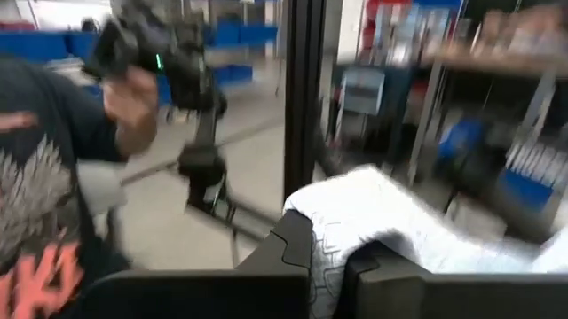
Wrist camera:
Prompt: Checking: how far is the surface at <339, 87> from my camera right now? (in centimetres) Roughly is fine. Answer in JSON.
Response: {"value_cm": 225}

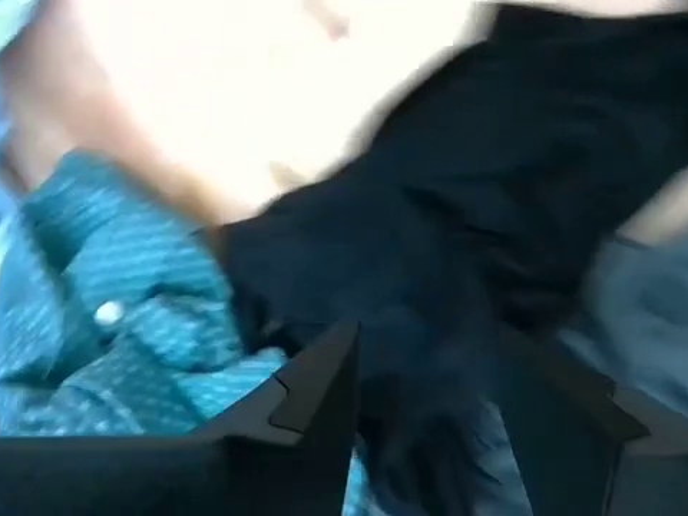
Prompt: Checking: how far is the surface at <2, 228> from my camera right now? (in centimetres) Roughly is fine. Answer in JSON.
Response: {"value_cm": 34}

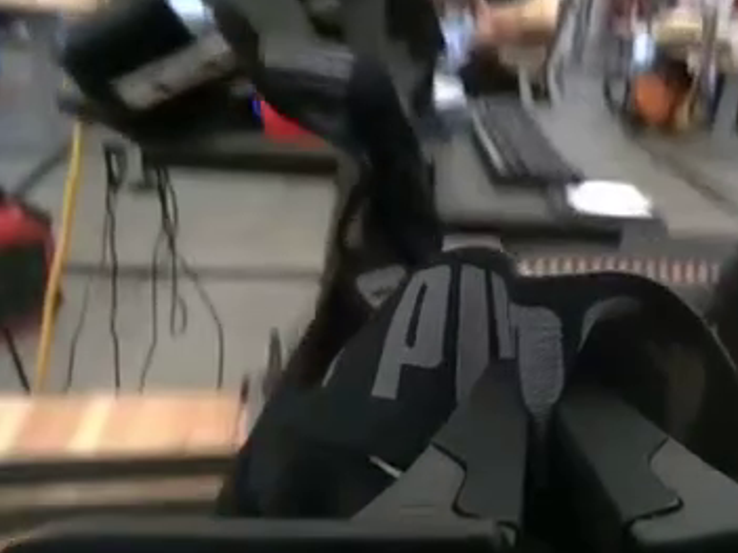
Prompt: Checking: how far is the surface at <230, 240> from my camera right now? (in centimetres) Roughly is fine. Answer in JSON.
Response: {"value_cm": 304}

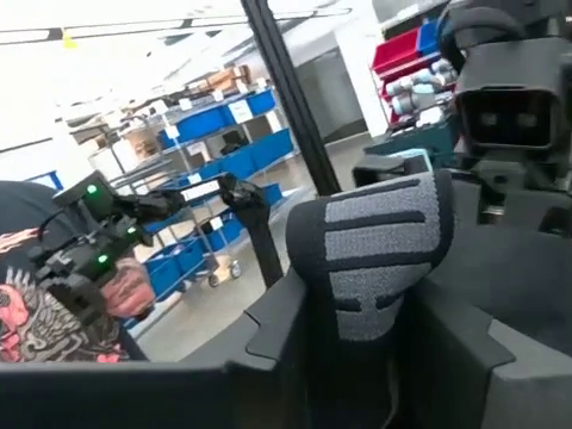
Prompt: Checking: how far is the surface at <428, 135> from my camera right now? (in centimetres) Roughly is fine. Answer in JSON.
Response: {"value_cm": 245}

